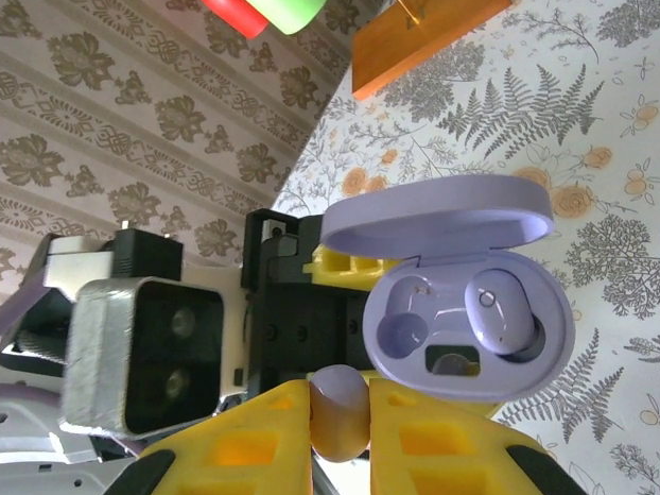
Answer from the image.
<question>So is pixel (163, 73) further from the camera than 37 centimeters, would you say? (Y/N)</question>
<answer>Y.</answer>
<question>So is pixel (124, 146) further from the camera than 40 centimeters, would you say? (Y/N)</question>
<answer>Y.</answer>
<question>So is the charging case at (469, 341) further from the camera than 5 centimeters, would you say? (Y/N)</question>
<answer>Y.</answer>
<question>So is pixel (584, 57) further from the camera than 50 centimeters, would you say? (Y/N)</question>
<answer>N.</answer>
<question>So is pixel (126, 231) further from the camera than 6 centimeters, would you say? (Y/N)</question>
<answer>Y.</answer>
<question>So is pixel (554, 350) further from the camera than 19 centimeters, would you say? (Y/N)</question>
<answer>N.</answer>
